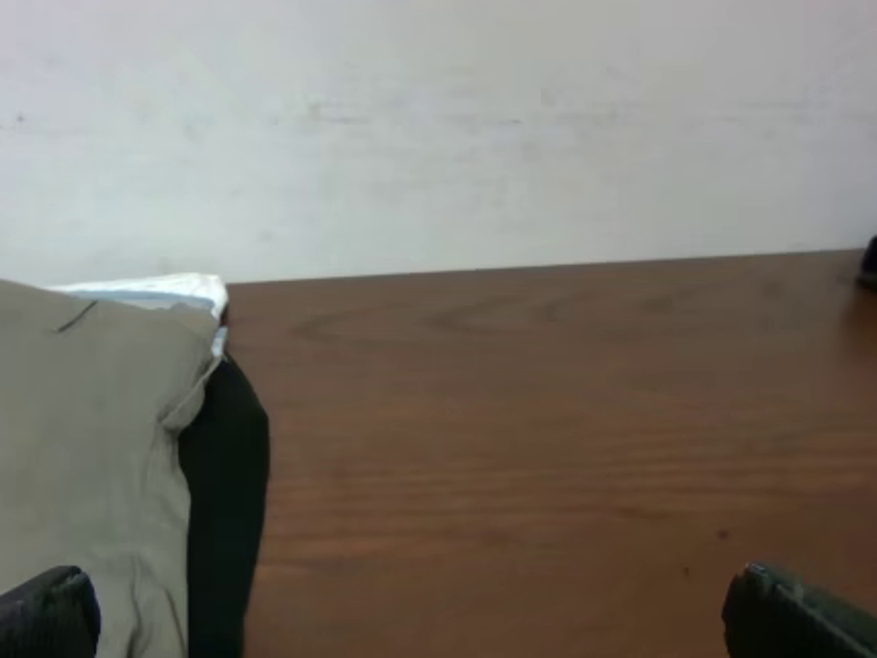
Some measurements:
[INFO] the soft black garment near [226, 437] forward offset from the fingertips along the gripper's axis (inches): 9.9
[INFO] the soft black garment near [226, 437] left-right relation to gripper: left
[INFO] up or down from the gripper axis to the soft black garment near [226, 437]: down
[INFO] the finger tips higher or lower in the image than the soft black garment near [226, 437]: lower
